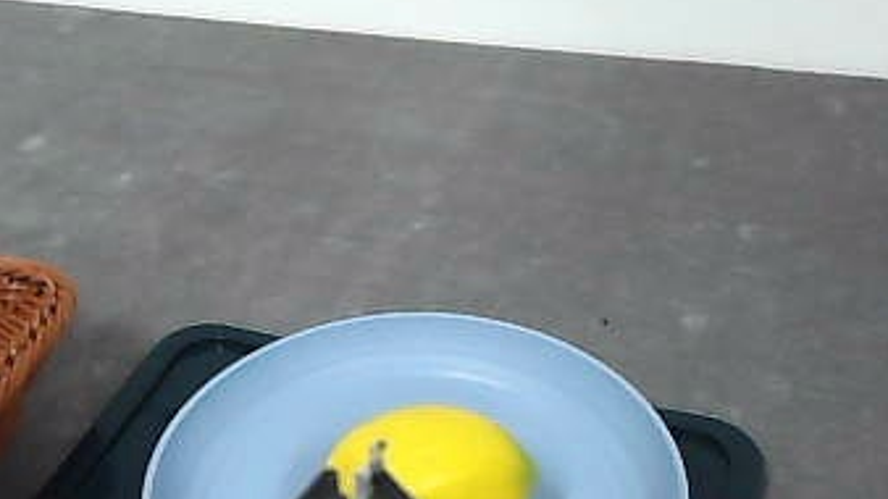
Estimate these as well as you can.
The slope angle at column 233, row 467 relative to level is 24°.
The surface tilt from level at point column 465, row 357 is 35°.
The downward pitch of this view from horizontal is 35°.
